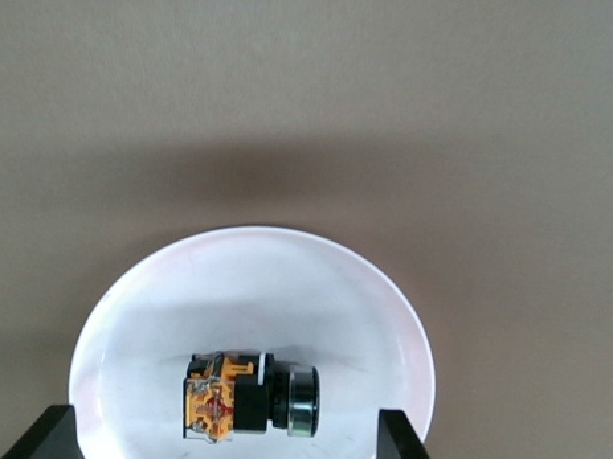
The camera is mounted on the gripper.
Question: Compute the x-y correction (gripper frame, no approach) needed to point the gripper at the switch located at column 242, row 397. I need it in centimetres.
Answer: right 0.1 cm, then down 2.7 cm

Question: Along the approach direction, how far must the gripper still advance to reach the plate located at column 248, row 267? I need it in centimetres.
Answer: 9.6 cm

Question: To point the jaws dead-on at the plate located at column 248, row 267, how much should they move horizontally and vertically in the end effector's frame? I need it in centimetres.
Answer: right 0.3 cm, then up 3.3 cm

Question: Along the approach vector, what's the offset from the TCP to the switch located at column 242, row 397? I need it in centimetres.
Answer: 7.9 cm

